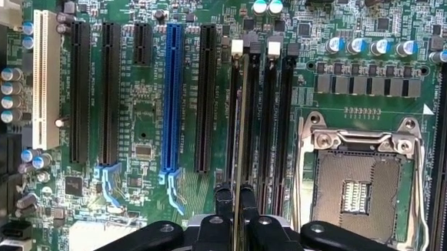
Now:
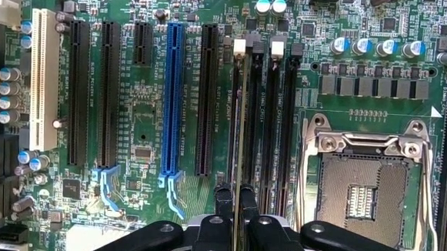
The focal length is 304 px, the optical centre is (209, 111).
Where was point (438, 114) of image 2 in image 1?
[430, 111]
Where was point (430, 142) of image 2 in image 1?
[422, 139]
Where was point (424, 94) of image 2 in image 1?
[416, 92]
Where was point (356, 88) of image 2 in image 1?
[351, 87]
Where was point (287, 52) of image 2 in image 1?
[283, 52]
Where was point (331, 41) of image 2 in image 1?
[326, 40]
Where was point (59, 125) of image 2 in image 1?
[61, 123]
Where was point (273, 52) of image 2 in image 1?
[270, 52]
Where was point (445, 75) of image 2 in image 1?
[436, 73]
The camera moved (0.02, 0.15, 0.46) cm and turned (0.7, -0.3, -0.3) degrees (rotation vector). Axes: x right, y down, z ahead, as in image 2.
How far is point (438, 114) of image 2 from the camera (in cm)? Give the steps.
In image 1: (430, 111)
Lens distortion: small
Without the rotation = (430, 111) rotated by (-0.7, 0.3, 0.3) degrees = (432, 116)
Parallax in x = 432 - 438 = -6 px, too small to triangulate
Estimated depth: about 17.3 cm
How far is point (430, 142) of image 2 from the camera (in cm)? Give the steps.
In image 1: (422, 139)
Lens distortion: small
Without the rotation = (422, 139) rotated by (-0.7, 0.3, 0.3) degrees = (424, 144)
Parallax in x = 424 - 430 = -6 px, too small to triangulate
Estimated depth: about 17.2 cm
